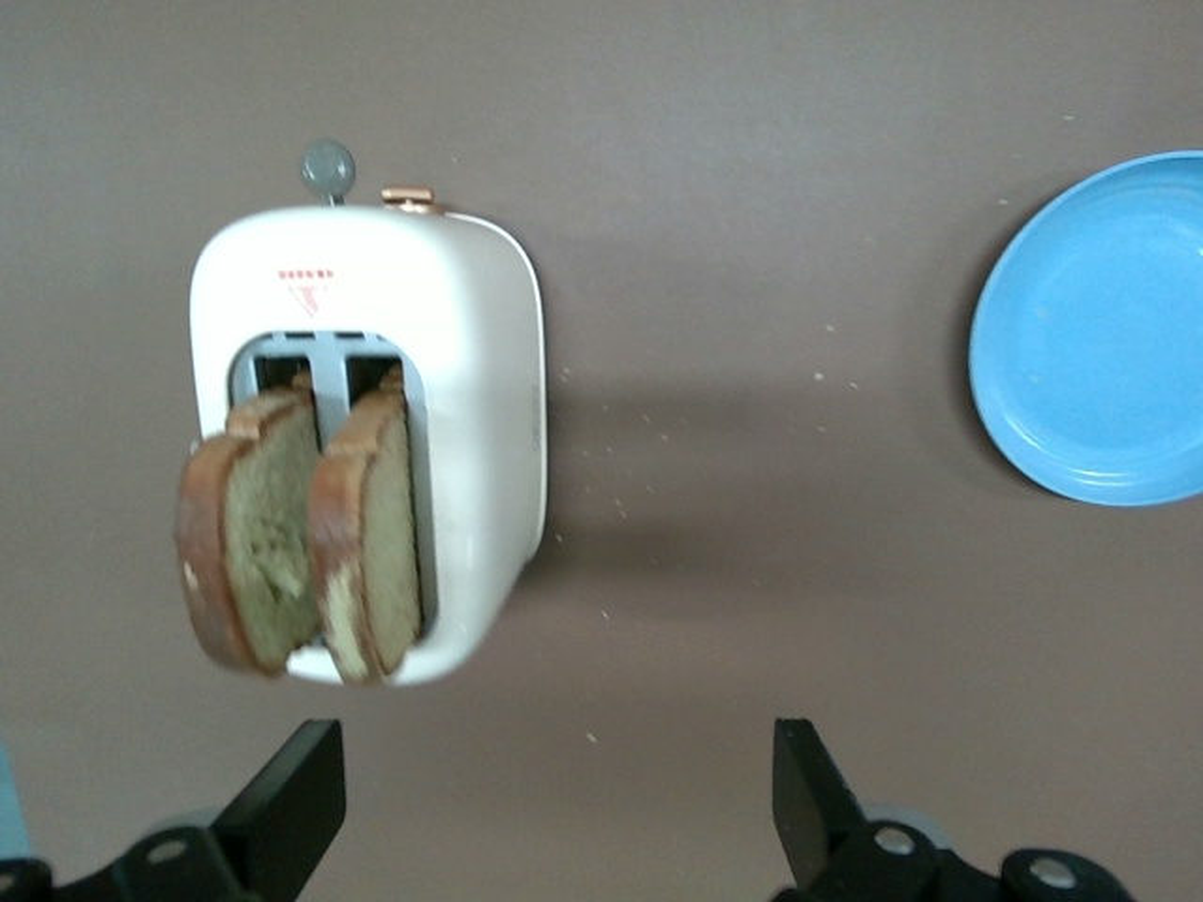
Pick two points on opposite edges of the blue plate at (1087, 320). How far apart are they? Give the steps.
Real span ≈ 18.6 cm
Edge pixels: (1086, 179), (1086, 500)
Apparent span = 500 − 179 = 321 px
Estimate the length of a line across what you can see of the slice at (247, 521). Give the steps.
Real span ≈ 10.4 cm
Edge pixels: (247, 403), (247, 668)
Apparent span = 668 − 403 = 265 px
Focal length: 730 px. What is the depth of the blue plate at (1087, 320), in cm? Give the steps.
Distance from the camera = focal length × real span / apparent span = 730 × 18.6 / 321 = 42.3 cm
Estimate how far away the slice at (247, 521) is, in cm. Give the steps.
Distance from the camera = focal length × real span / apparent span = 730 × 10.4 / 265 = 28.6 cm
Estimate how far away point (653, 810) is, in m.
0.545
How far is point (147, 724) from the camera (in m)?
0.564
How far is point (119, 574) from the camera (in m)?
0.530
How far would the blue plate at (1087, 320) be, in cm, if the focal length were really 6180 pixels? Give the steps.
Distance from the camera = focal length × real span / apparent span = 6180 × 18.6 / 321 = 358.1 cm
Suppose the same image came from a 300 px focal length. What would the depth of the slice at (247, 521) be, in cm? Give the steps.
Distance from the camera = focal length × real span / apparent span = 300 × 10.4 / 265 = 11.8 cm
